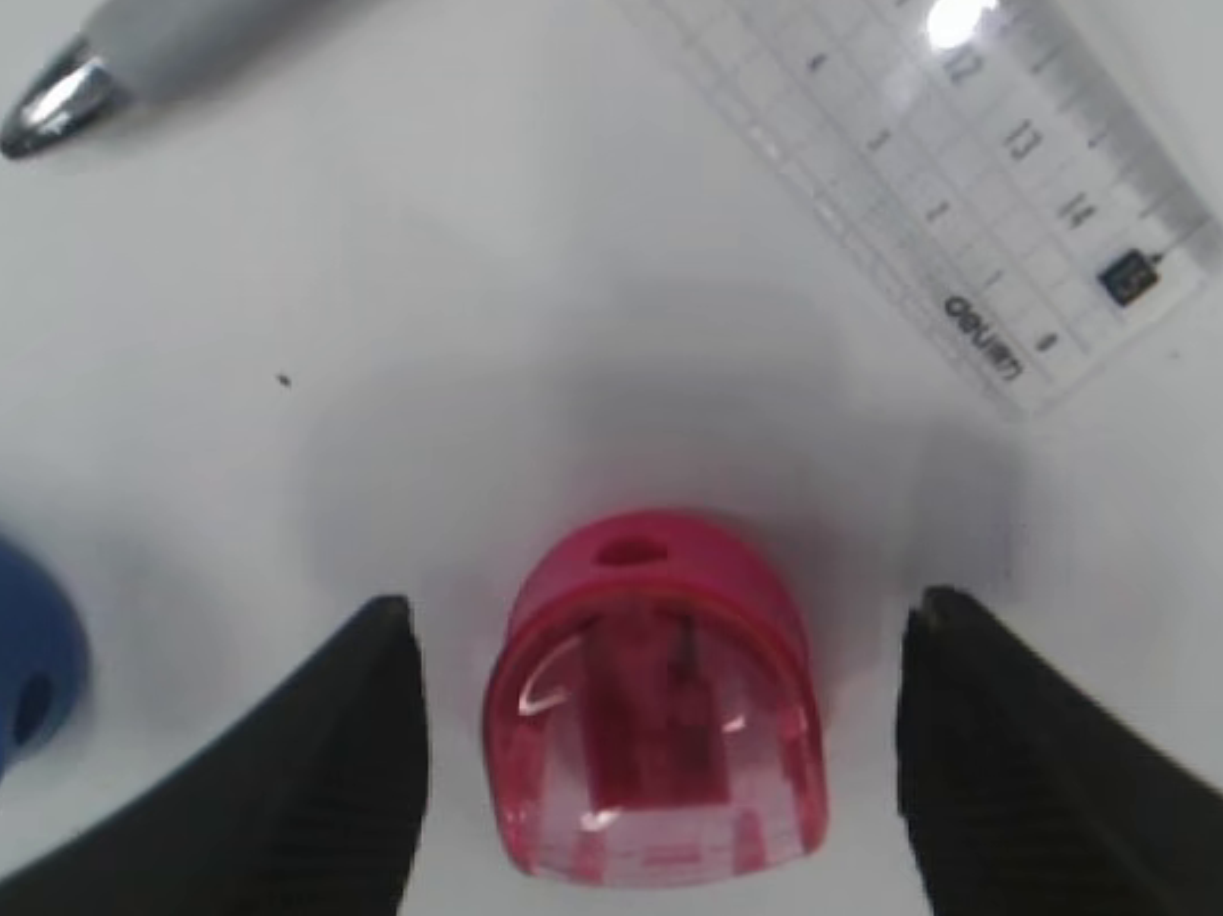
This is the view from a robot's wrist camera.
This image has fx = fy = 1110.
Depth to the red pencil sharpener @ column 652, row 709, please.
12.0 centimeters.
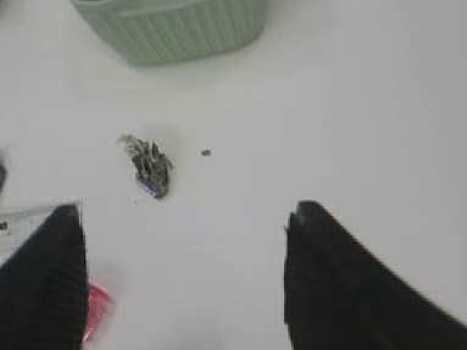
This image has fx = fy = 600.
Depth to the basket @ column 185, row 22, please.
42.4 centimeters.
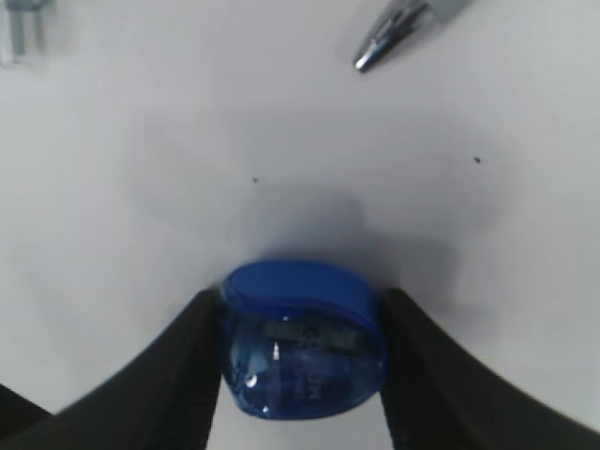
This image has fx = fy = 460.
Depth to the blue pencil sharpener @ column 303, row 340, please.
10.1 centimeters.
